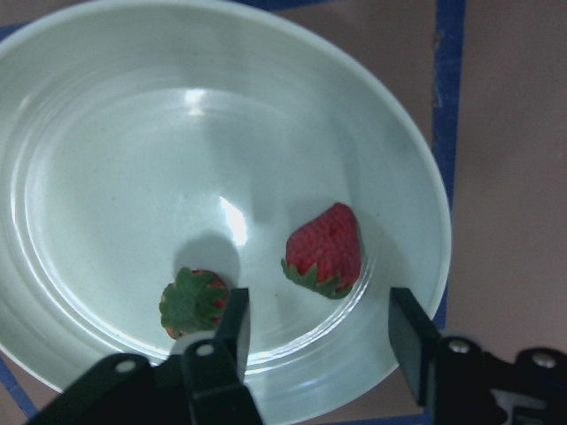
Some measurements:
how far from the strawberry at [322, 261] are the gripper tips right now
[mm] 24
